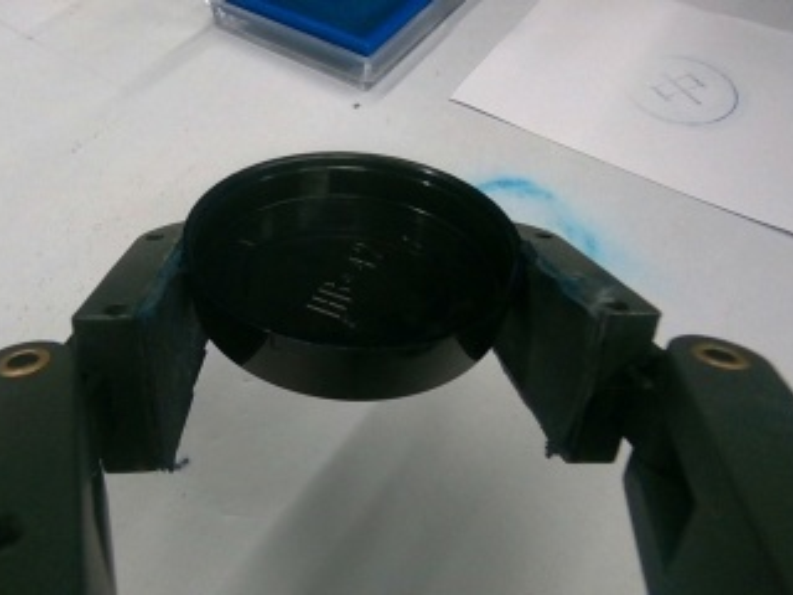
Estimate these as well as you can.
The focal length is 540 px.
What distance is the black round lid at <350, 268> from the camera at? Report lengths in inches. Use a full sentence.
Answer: From the viewpoint of this photo, the black round lid at <350, 268> is 4.5 in away.
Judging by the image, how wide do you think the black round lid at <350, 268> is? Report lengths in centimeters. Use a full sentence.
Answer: The estimated width of the black round lid at <350, 268> is 5.8 cm.
